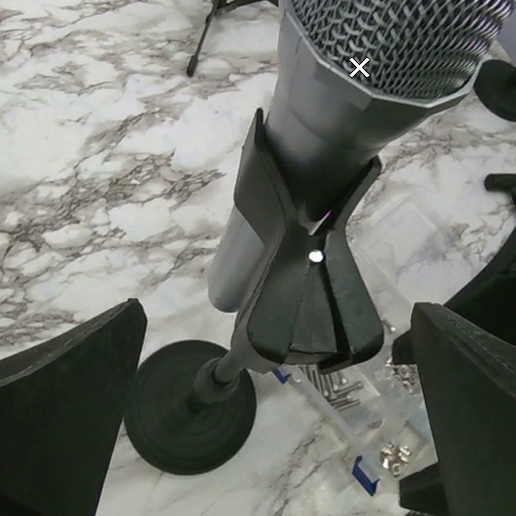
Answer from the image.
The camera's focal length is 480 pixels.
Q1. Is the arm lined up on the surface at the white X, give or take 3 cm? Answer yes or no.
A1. no

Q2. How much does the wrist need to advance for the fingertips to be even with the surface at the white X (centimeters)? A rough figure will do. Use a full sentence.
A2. The along-axis distance from the fingertips to the surface at the white X works out to 2 cm.

